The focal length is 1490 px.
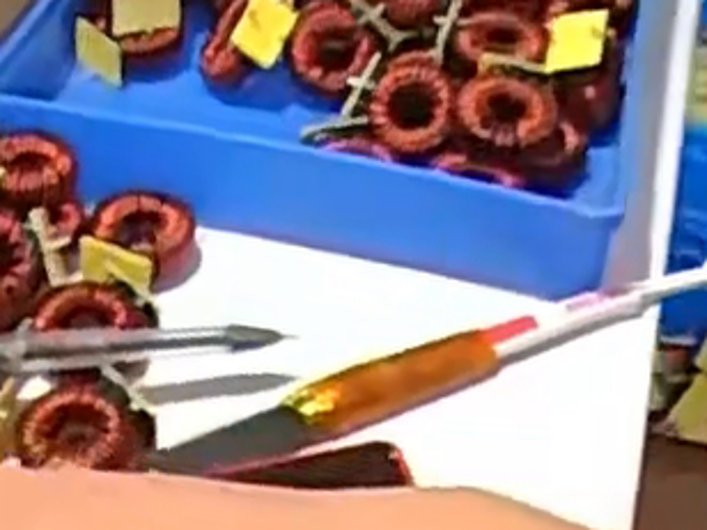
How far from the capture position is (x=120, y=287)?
482mm

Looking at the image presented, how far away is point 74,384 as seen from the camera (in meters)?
0.45

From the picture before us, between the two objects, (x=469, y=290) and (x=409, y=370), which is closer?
(x=409, y=370)

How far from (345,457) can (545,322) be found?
0.279 ft

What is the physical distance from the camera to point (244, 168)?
51.1cm

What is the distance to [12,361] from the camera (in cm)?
44.8

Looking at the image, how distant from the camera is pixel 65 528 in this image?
0.27 metres

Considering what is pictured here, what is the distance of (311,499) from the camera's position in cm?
29.4

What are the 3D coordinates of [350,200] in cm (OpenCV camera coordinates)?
(-0.1, -2.2, 50.6)

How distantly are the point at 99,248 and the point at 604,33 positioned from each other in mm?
198

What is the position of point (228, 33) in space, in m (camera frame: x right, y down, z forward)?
(-0.049, -0.091, 0.577)

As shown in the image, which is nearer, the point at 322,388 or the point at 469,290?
the point at 322,388

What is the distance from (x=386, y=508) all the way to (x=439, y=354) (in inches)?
7.62

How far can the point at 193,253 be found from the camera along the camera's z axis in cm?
51.6

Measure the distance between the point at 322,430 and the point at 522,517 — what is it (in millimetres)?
173

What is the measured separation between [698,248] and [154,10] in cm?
74.0

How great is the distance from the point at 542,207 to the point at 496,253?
0.089ft

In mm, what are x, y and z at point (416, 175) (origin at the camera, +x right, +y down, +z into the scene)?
(21, -29, 492)

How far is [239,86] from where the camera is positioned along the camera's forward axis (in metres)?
0.57

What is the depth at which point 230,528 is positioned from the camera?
0.28 m
